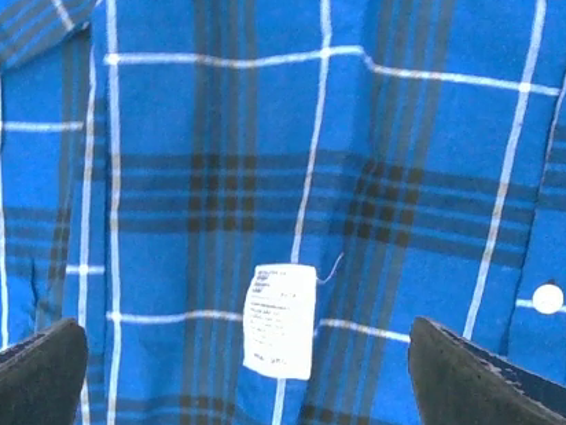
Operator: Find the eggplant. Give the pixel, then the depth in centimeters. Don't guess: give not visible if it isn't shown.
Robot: not visible
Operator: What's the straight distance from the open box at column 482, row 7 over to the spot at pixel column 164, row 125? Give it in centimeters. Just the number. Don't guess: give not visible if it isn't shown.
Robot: not visible
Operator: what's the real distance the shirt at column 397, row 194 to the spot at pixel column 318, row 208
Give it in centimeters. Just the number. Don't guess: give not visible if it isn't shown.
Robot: 4.6
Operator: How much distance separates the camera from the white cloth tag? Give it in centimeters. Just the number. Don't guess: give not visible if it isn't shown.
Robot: 23.8
